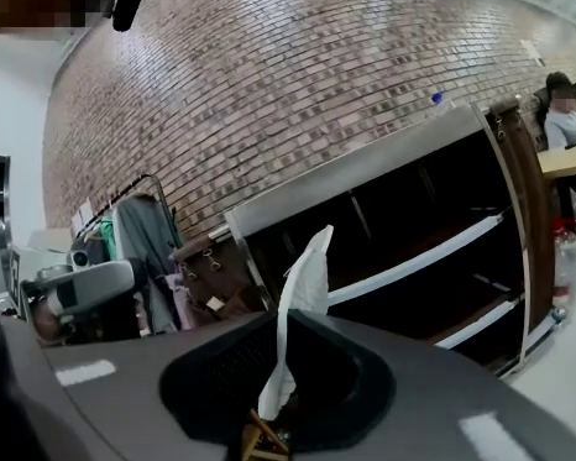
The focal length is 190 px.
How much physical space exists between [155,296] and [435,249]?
2.846 feet

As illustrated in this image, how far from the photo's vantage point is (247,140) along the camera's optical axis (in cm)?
90.4

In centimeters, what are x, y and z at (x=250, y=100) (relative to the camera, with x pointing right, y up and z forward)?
(-20.6, 70.6, 88.1)

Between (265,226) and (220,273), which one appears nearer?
(265,226)

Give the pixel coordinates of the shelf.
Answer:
[413, 219]

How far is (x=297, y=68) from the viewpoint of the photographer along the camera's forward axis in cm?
82.4

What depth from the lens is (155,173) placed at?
1.01 meters

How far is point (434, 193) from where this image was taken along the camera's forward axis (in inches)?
27.75

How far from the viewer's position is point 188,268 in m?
0.53

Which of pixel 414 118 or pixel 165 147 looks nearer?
pixel 414 118

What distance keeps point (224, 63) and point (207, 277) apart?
122.5 cm

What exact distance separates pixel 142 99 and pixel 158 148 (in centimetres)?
50.5

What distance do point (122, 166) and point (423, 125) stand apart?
169.2 cm

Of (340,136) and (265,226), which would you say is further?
(340,136)

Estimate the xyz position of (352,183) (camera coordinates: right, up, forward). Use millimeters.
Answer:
(147, 106, 404)

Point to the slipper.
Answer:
[304,293]

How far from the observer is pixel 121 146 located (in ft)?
3.43

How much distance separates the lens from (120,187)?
42.19 inches

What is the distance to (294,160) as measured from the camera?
2.881 ft
